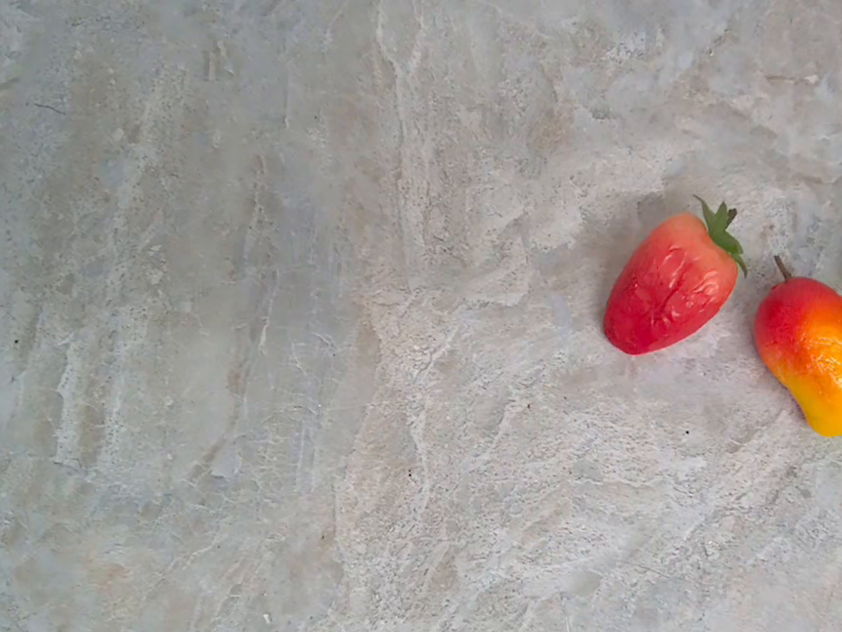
Operator: Quick check: is the strawberry @ (x=676, y=282) less than 1 inch wide?
Robot: Nope.
Operator: Toward which side of the image, left or right, must the strawberry @ (x=676, y=282) move to be horizontally centred?
Robot: left
